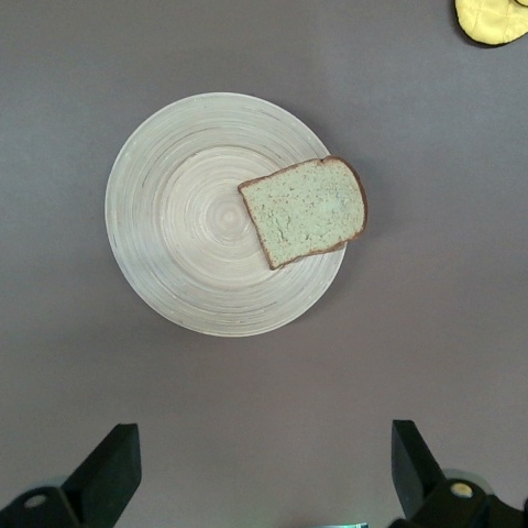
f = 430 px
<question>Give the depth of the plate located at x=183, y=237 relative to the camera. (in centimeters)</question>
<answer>56.0 centimeters</answer>
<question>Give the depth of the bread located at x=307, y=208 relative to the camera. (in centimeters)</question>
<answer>51.0 centimeters</answer>
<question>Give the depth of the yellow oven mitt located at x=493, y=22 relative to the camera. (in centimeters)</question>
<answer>48.6 centimeters</answer>
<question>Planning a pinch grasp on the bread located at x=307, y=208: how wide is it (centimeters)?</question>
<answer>14.0 centimeters</answer>
